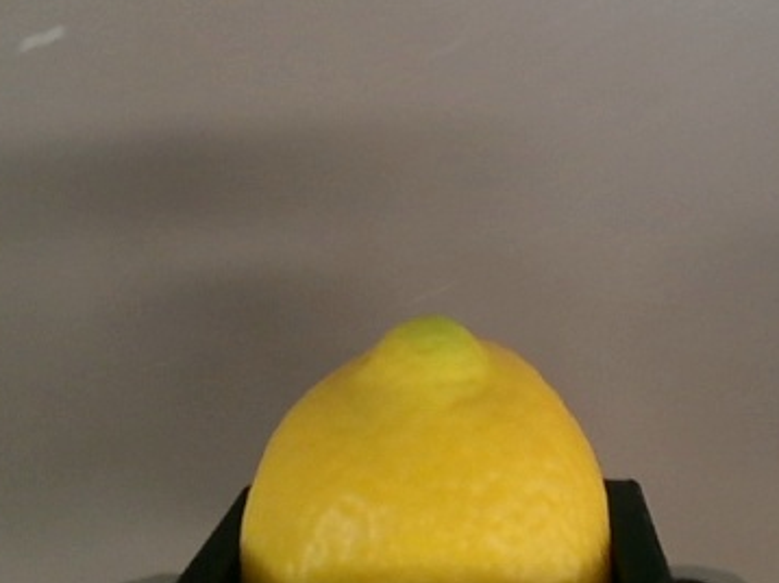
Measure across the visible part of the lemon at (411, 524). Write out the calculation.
Real size ≈ 5.6 cm
Opposite edges: (244, 524), (606, 524)
Size in pixels = 606 - 244 = 362 px
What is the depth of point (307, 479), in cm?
12.7
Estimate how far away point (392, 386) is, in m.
0.14
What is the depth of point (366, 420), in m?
0.13
